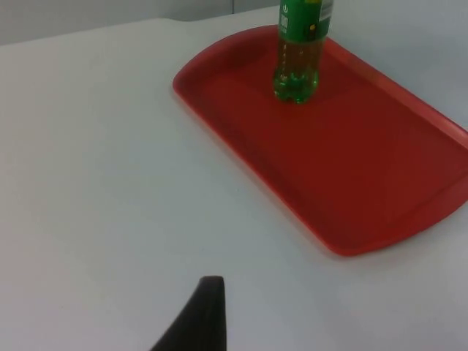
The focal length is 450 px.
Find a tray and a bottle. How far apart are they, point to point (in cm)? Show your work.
Tray: at (364, 161), depth ≈ 53.9 cm
Bottle: at (304, 18), depth ≈ 50.6 cm
Offset across the image ≈ 17.6 cm
Depth offset = 53.9 − 50.6 = 3.3 cm
Straight-line distance = √(offset across the image² + depth offset²) = √(17.6² + 3.3²) = 17.9 cm
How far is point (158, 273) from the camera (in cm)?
43.5
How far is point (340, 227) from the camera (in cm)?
47.5
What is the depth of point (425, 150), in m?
0.554
